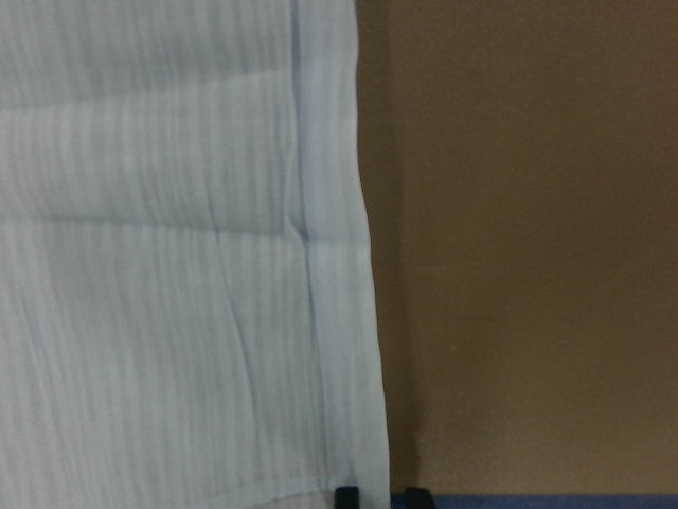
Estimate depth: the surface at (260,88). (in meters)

roughly 0.13 meters

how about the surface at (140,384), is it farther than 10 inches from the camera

no

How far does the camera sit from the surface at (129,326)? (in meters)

roughly 0.14 meters

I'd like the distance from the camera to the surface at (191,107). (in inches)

roughly 5 inches

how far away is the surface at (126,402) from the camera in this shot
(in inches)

roughly 6 inches

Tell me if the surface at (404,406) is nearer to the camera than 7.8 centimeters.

no

